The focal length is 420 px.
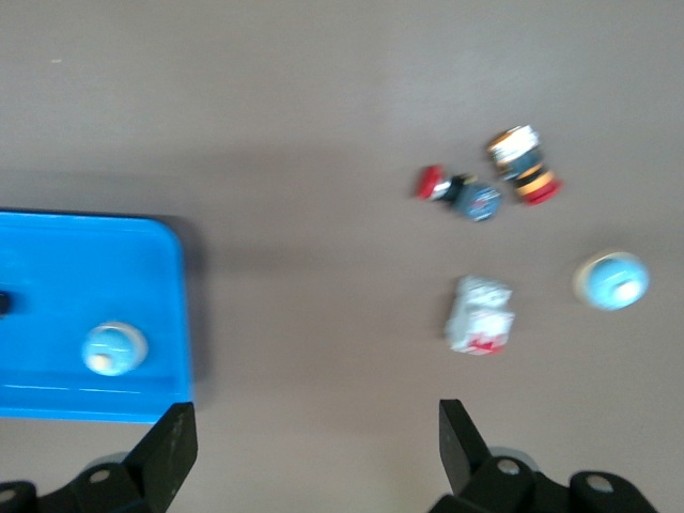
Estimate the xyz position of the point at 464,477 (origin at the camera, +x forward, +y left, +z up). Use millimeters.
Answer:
(116, -34, -62)

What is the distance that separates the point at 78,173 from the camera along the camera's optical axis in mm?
452

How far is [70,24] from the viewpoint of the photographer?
1.337 ft

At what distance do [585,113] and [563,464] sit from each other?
0.456m

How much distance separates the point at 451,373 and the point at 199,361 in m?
0.319

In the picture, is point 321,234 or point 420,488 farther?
point 420,488

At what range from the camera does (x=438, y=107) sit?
16.68 inches

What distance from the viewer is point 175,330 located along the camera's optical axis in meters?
0.474

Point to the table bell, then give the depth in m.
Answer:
(613, 281), 0.441 m

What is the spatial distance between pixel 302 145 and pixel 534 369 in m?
0.391

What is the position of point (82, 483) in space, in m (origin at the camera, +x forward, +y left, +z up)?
(0.101, 0.064, -0.055)

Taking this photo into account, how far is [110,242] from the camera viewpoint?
472 mm

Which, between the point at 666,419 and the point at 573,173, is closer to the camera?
the point at 573,173

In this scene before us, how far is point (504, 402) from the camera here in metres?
0.532

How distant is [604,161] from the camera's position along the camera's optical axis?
437mm

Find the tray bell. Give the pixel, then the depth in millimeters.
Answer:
(115, 347), 482 millimeters

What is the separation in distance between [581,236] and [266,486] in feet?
1.735

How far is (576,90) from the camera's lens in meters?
0.416

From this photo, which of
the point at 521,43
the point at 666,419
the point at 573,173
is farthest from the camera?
the point at 666,419
